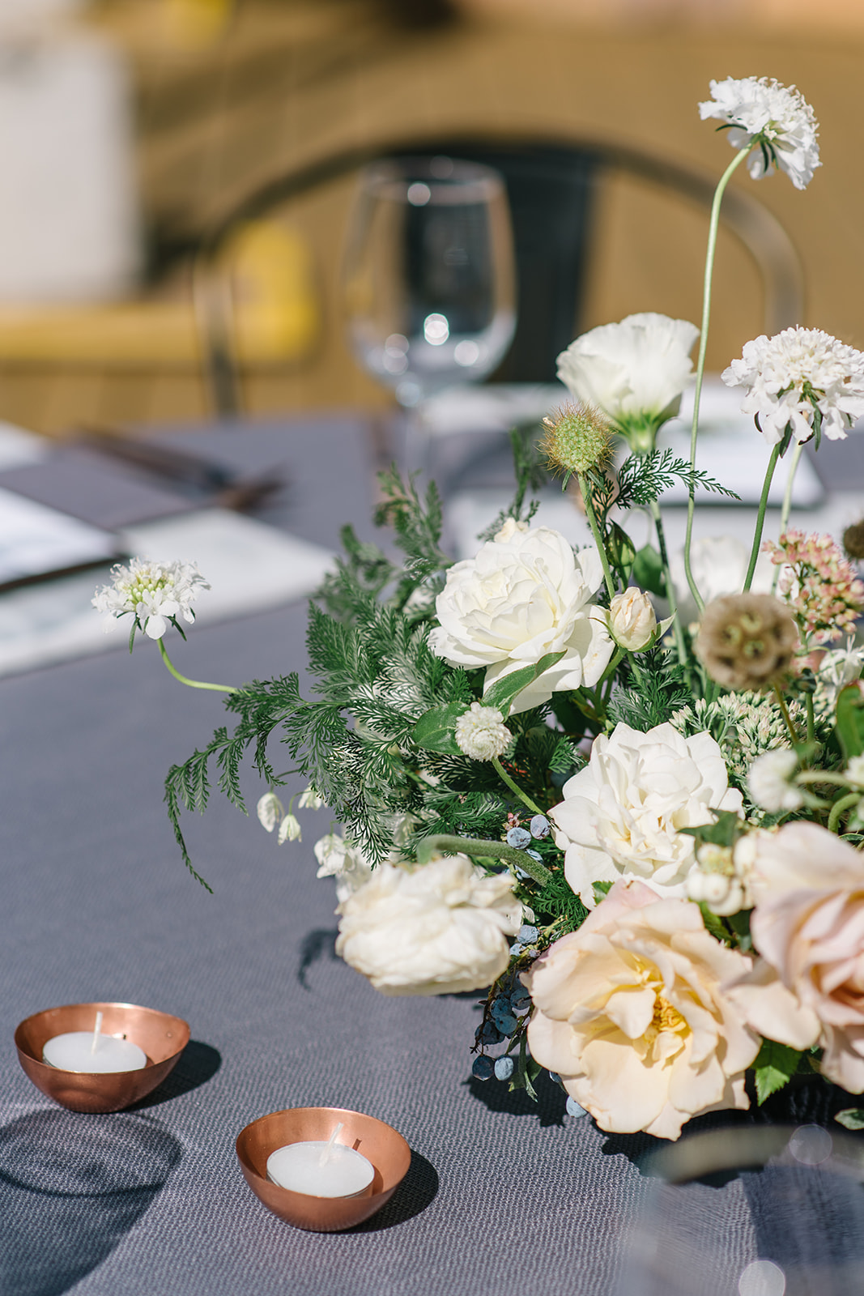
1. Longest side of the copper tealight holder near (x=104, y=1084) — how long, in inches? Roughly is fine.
3 inches
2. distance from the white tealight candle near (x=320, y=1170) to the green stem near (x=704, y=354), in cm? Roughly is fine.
34 centimeters
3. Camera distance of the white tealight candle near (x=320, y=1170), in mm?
711 millimeters
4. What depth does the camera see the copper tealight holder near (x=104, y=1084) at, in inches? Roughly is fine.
29 inches
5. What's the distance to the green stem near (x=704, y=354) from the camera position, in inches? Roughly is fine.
28 inches
